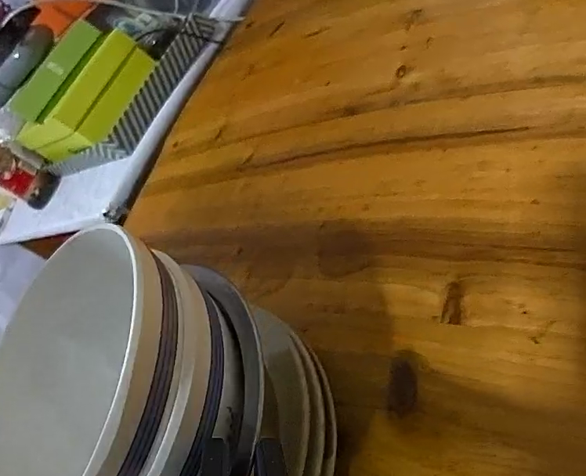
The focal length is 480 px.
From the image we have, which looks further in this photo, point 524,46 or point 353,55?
point 353,55

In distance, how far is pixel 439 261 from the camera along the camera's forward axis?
20.1 centimetres

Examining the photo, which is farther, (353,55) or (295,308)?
(353,55)

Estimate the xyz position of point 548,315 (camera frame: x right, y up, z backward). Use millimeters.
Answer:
(94, -24, -157)

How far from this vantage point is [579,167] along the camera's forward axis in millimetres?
179

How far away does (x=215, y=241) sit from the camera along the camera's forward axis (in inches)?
12.59

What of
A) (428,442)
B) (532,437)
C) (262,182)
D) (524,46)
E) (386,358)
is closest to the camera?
(532,437)

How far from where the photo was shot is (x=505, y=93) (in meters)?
0.227

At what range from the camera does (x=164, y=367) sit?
114 mm

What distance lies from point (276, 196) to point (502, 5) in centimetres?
19.9

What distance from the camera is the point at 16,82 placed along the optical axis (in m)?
0.540

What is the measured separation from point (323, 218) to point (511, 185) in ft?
0.342

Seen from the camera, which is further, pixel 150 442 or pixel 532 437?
pixel 532 437

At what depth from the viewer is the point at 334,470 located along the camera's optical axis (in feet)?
0.531

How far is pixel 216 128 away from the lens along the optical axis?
415 millimetres

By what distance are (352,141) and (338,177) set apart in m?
0.027

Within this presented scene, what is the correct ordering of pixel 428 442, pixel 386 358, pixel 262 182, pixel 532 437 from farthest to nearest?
pixel 262 182 > pixel 386 358 > pixel 428 442 > pixel 532 437

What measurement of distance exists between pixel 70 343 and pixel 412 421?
133mm

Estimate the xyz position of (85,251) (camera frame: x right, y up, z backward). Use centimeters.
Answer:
(-7.3, -0.3, -15.9)

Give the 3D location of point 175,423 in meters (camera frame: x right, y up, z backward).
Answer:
(-0.029, -0.046, -0.110)

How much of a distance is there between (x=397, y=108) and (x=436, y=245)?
0.343 ft

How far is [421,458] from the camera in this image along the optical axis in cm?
15.7

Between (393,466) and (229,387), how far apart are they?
3.06 inches
